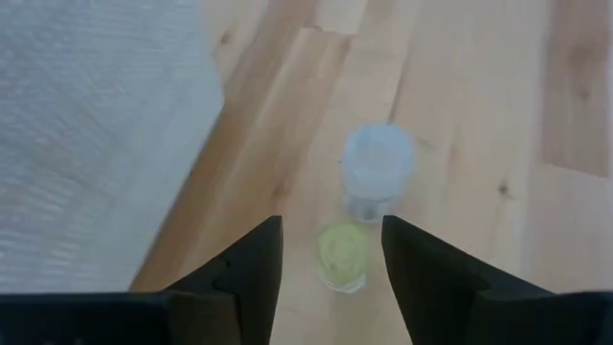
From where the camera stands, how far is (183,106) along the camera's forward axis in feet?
0.58

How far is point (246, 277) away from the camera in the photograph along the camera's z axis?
0.06m

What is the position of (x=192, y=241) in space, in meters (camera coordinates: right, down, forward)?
(-0.071, 0.040, 0.188)

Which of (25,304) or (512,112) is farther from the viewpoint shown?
(512,112)

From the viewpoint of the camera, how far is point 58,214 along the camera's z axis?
4.62 inches

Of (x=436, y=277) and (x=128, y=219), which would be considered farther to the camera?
(x=128, y=219)

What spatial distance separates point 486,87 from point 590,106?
6.6cm

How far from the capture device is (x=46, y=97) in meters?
0.10

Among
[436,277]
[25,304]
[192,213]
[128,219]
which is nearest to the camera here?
[25,304]

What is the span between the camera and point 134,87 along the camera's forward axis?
0.14 metres

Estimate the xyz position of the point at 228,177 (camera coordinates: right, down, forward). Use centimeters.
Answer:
(-5.3, 0.1, 20.4)

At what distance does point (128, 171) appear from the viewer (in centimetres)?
14.8

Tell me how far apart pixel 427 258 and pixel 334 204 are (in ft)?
0.38

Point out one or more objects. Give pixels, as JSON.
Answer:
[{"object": "yellowish vial", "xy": [342, 256]}, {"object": "clear vial", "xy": [378, 167]}]

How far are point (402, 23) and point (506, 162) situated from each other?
5.48 inches

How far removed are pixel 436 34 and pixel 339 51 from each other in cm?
7.8

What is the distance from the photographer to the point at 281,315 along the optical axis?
0.544 feet

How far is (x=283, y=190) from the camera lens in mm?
197
